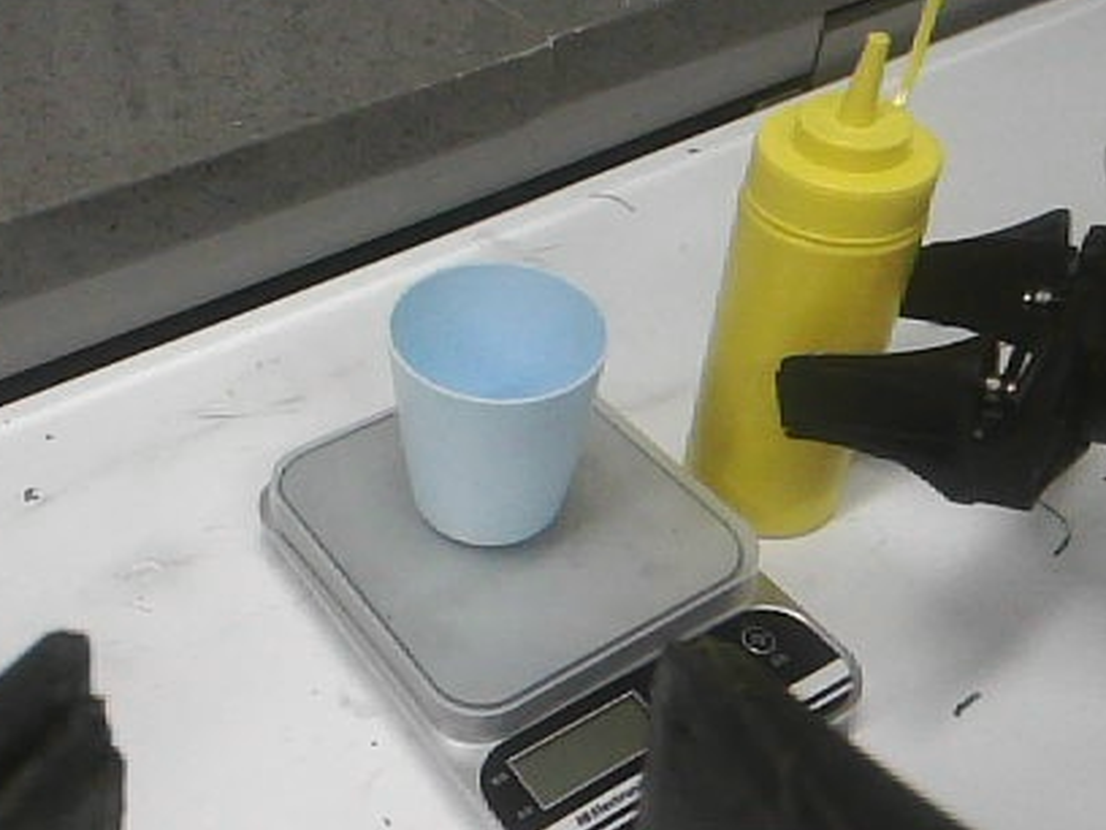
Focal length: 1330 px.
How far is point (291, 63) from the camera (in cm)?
63.7
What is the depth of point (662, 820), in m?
0.111
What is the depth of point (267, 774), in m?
0.458
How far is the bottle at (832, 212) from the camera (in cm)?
43.1
